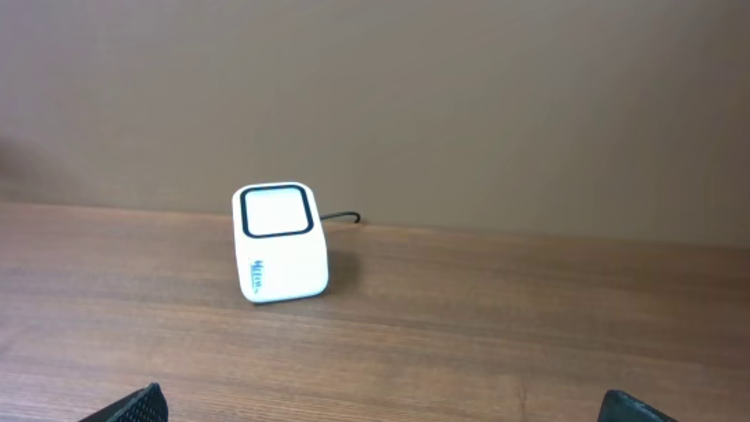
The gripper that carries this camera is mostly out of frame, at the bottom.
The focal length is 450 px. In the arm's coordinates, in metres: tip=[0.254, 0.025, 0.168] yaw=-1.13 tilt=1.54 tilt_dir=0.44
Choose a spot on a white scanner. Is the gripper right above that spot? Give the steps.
White scanner: pixel (277, 222)
Spot straight below the gripper: below the image
Gap right in the image: about -0.107 m
Gap up in the image: about 0.361 m
Image right, in the arm's axes = (cos(yaw), sin(yaw)) = (cos(-1.13), sin(-1.13)) = (0.427, -0.904)
Image up, in the arm's axes = (-sin(yaw), cos(yaw)) = (0.904, 0.427)
Move = gap right * image right + gap up * image up = -0.107 * (0.427, -0.904) + 0.361 * (0.904, 0.427) = (0.281, 0.251) m
New position = tip + move = (0.254, 0.025) + (0.281, 0.251) = (0.535, 0.276) m
Length of the move = sqrt(0.281^2 + 0.251^2) = 0.377 m
Lined up (within 0.02 m)? 0.377 >= 0.02, so no
